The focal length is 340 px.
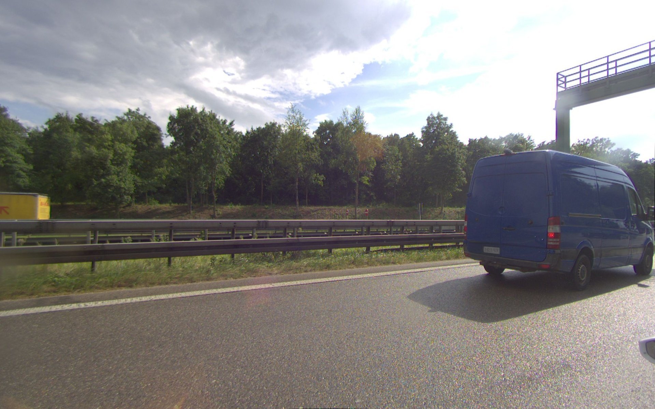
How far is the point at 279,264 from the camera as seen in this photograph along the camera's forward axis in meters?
7.71

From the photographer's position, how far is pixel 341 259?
27.9 feet

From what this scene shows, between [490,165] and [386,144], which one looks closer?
[490,165]

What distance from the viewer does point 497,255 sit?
6.39 meters

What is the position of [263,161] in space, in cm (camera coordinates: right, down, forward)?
(-1352, -890, 6869)

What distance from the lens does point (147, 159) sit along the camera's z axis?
163 ft

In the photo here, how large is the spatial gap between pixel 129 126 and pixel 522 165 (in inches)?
1926

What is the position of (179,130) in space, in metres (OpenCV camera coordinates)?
(-21.99, -10.71, 48.99)

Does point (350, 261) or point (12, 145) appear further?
point (12, 145)

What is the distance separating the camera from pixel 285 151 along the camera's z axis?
169 ft

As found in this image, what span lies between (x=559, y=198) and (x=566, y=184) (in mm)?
386

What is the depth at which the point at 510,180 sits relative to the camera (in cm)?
624

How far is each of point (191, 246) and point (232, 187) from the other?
75678 millimetres

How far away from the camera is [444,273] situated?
757 centimetres

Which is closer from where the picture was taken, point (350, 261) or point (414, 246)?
point (350, 261)

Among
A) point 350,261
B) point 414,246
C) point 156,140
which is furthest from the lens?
point 156,140

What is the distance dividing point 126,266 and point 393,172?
6240cm

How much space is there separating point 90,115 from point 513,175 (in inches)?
2254

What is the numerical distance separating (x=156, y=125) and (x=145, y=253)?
52.7 metres

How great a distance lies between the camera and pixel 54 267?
22.0ft

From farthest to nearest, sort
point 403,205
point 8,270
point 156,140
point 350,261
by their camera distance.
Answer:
point 403,205
point 156,140
point 350,261
point 8,270

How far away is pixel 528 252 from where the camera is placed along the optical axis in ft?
19.5

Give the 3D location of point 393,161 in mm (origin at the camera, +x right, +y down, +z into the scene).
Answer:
(12854, -8934, 67721)
